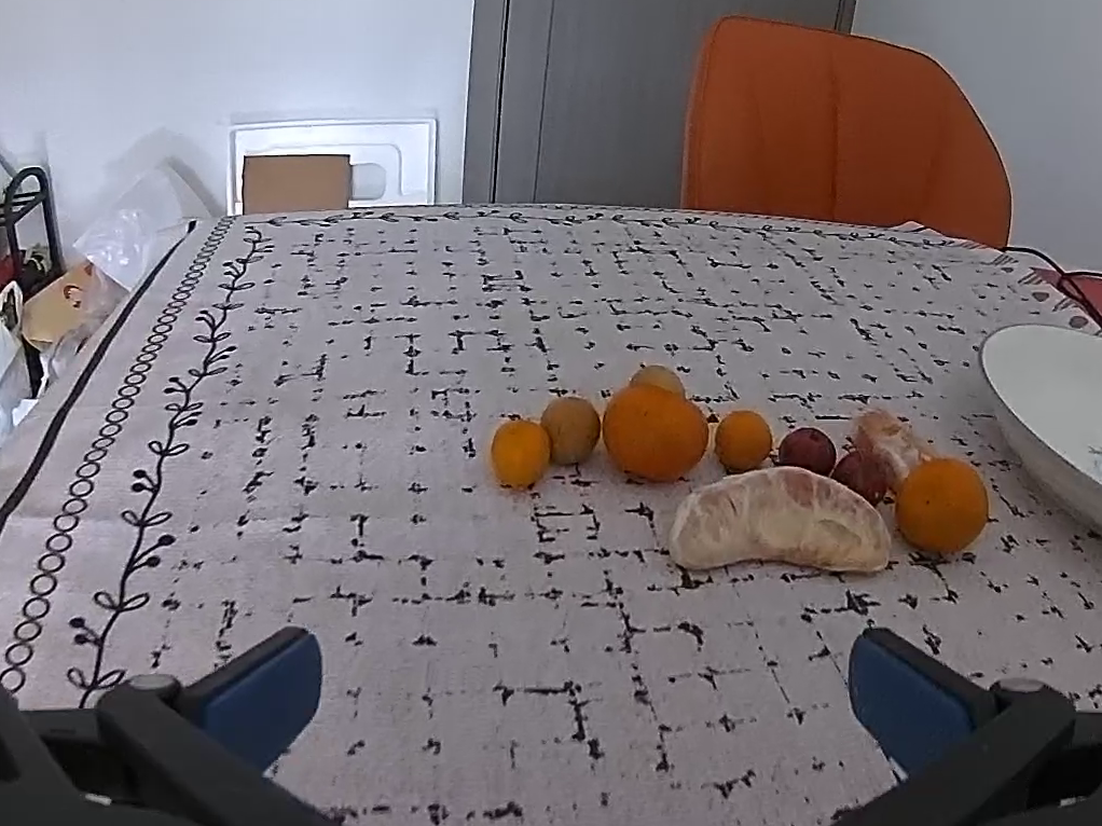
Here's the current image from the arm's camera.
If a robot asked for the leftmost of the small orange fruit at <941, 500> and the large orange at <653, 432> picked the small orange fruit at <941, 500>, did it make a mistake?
yes

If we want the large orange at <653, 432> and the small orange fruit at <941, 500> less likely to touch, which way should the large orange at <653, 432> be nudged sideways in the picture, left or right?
left

